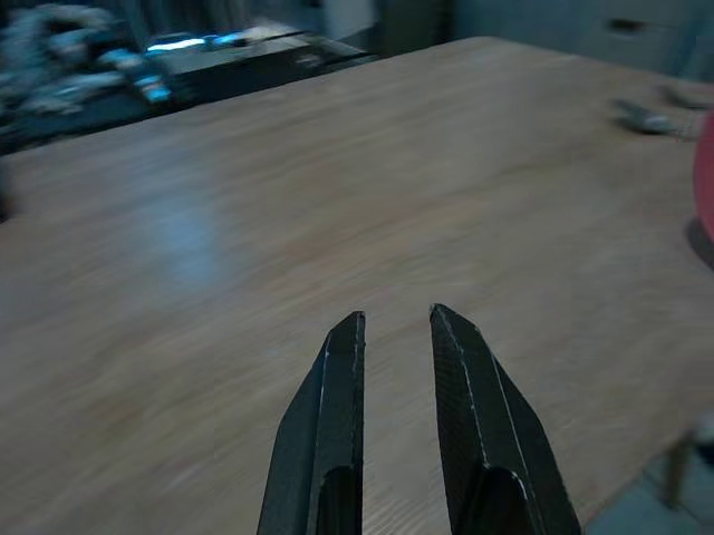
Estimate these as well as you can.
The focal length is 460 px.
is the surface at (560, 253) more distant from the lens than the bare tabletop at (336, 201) No.
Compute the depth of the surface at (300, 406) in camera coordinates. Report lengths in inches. About 3.1 in.
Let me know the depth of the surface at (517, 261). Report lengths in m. About 0.351 m.
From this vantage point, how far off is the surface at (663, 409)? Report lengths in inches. About 9.7 in.
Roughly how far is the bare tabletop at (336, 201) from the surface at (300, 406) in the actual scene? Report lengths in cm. About 36.9 cm.
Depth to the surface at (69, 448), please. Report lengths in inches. About 10.0 in.
